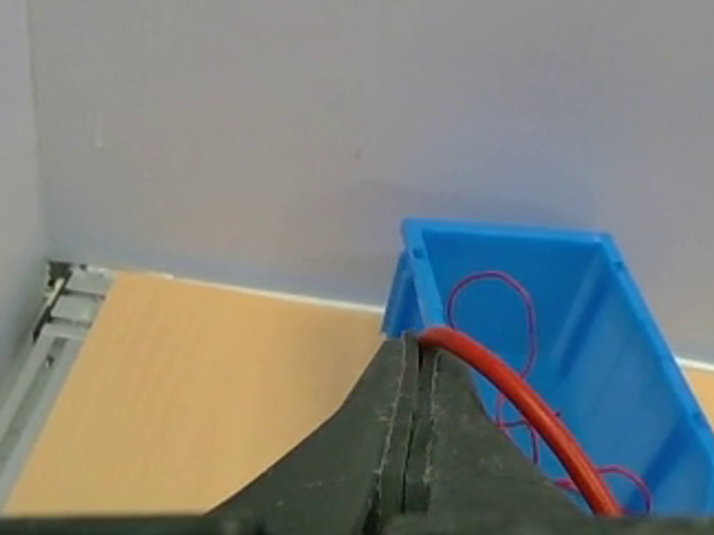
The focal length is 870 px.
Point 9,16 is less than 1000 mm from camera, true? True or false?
True

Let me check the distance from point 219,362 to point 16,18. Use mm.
Approx. 248 mm

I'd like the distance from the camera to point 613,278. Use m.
Approx. 0.563 m

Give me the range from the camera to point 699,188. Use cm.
Approx. 58.0 cm

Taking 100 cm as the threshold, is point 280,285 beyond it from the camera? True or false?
False

